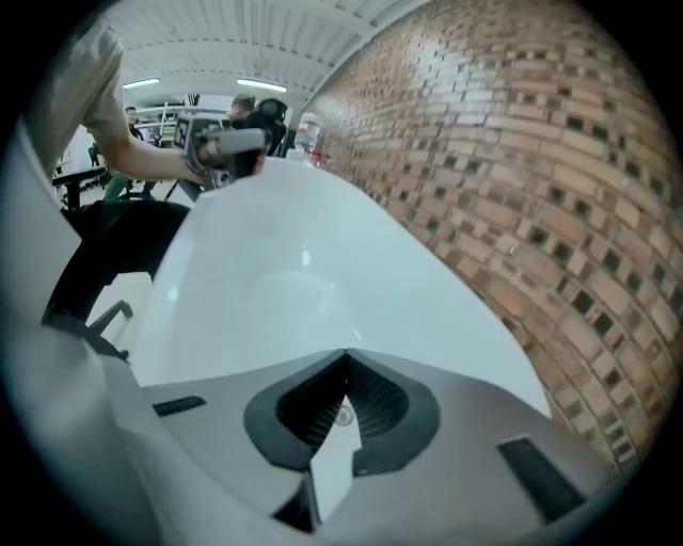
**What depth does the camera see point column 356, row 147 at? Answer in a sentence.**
In camera coordinates, point column 356, row 147 has a depth of 100.6 cm.

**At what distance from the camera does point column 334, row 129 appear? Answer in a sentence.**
From the lens, point column 334, row 129 is about 139.4 cm away.

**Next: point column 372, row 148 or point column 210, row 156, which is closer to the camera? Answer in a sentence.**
Between point column 372, row 148 and point column 210, row 156, the one closer to the camera is point column 210, row 156.

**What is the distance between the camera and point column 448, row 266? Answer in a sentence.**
Judging by eye, point column 448, row 266 is 48.5 cm from the camera.

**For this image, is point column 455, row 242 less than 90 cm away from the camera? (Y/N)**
Y.

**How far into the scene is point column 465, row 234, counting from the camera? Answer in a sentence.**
Point column 465, row 234 has a depth from the camera of 42.9 cm.

